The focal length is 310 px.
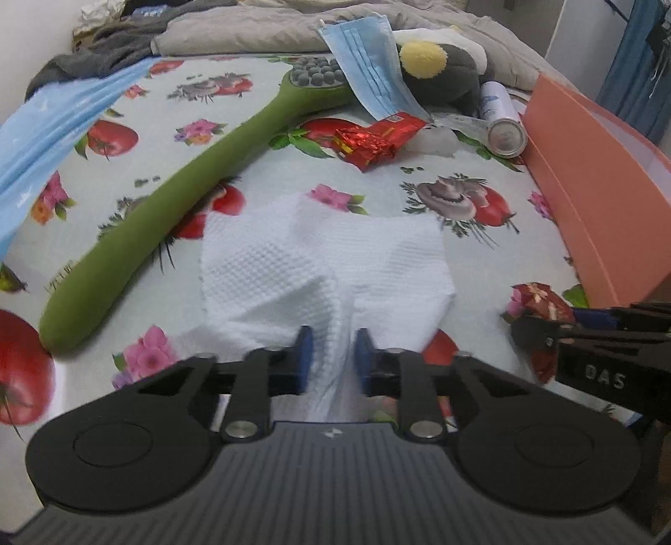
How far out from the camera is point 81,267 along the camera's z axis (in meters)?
0.146

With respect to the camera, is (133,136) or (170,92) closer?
(133,136)

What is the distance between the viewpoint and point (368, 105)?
334 mm

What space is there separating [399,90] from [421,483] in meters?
0.414

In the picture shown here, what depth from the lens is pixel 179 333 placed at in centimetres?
16.2

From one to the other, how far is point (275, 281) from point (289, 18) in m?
0.661

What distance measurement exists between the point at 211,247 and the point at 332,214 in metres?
0.089

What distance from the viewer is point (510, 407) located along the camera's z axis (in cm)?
6.0

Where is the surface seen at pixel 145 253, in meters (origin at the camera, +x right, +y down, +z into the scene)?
(-0.125, -0.007, 0.180)

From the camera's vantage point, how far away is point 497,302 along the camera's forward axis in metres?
0.204

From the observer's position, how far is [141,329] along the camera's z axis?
159 millimetres

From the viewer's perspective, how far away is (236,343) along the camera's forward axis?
151mm

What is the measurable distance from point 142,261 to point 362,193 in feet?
0.594

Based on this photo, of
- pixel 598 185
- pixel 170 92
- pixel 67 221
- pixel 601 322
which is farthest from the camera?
pixel 170 92

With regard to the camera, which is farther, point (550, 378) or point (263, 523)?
point (550, 378)

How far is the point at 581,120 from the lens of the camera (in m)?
0.230

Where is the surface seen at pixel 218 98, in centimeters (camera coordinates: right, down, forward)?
(-15.2, -21.5, 34.9)
